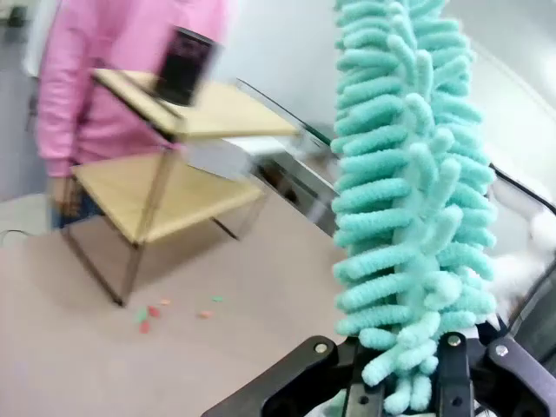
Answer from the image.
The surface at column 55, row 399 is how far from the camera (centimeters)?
31.6 cm
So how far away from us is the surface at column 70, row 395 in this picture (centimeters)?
34.3 cm
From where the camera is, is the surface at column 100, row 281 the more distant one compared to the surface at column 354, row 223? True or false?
true
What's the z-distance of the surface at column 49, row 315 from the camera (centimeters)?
42.7 cm
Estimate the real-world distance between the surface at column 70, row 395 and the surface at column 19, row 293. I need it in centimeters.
21.1 cm
